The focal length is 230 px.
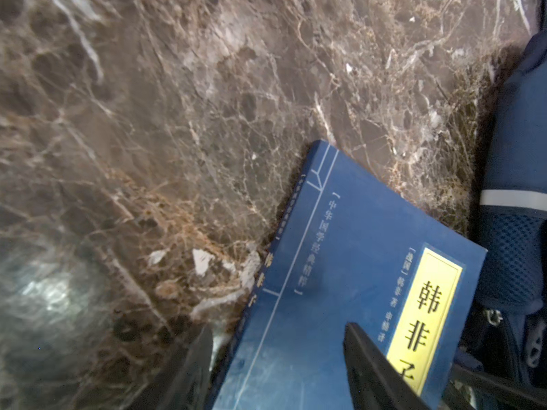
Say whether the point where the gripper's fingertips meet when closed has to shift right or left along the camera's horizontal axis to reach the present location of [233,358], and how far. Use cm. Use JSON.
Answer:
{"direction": "left", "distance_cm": 1.7}

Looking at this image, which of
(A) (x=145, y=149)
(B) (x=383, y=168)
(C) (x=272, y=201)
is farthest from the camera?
(B) (x=383, y=168)

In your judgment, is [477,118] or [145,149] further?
[477,118]

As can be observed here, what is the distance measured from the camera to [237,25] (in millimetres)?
97

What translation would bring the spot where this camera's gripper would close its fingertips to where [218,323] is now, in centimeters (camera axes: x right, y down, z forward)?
(-2.5, -0.2, 0.7)

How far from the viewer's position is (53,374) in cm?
7.9

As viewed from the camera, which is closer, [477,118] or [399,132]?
[399,132]

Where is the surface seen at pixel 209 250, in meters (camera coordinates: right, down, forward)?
(-0.027, 0.018, 0.098)

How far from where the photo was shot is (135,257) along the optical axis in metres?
0.09

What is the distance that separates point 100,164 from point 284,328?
3.76 inches

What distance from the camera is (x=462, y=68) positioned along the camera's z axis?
0.533 feet

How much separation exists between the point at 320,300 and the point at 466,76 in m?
0.18

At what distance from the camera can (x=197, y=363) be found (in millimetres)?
76

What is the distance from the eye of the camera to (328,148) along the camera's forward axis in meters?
0.11

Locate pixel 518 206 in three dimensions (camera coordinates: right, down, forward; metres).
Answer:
(0.161, 0.001, 0.149)

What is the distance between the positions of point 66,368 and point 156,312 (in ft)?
0.10

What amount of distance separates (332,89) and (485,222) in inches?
5.86

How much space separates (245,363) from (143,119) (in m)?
0.10

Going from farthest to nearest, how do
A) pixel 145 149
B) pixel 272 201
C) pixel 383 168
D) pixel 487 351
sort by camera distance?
pixel 487 351
pixel 383 168
pixel 272 201
pixel 145 149

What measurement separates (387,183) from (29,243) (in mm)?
162

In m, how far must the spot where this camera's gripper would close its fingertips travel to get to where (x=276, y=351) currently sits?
0.01

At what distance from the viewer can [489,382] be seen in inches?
5.42

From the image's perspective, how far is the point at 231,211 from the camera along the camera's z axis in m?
0.10

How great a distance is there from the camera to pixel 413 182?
0.484ft

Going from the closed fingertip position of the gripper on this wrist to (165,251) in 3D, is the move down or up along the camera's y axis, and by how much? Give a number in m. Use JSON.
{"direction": "up", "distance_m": 0.034}

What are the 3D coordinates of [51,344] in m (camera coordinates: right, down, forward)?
(-0.075, 0.044, 0.079)

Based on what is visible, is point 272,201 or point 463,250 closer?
point 272,201
